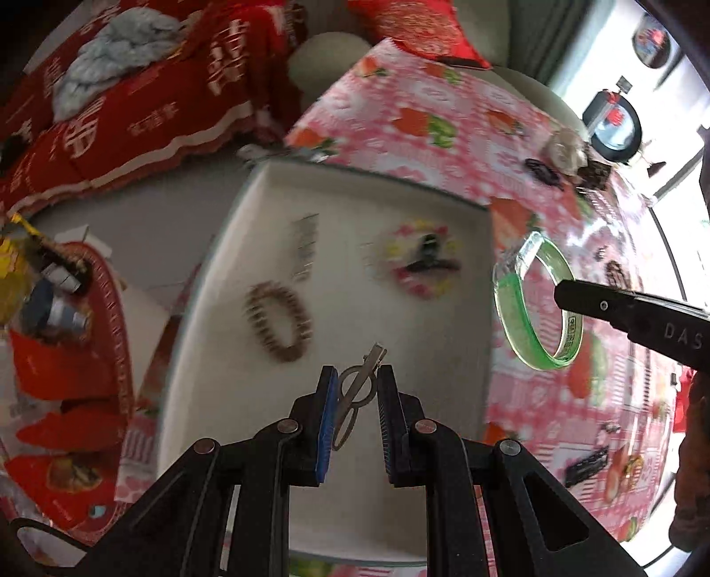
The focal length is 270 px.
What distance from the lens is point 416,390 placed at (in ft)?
0.622

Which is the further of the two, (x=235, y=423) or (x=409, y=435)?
(x=235, y=423)

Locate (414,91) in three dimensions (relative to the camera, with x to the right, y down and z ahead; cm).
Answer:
(8.9, -33.6, 33.3)

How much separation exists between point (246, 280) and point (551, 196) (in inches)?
15.22

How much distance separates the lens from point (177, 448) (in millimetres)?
151

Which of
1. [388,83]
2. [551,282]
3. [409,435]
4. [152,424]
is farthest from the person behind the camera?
[388,83]

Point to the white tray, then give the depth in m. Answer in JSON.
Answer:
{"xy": [355, 195], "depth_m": 0.234}

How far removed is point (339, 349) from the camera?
0.636 ft

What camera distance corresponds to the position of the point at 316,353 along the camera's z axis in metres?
0.192

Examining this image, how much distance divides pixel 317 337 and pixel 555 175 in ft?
1.303

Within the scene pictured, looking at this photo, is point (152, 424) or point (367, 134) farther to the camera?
point (367, 134)

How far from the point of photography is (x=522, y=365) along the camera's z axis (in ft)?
0.684

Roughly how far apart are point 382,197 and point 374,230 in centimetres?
3.3

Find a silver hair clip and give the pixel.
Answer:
(359, 391)

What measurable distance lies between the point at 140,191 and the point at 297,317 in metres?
1.197

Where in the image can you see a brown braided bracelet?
[279,321]

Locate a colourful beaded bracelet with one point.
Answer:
(422,262)

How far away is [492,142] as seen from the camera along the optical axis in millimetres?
308

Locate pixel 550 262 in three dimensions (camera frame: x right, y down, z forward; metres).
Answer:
(0.120, -0.026, 0.140)

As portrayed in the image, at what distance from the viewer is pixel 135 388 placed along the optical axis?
0.339 metres

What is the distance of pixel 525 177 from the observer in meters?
0.291
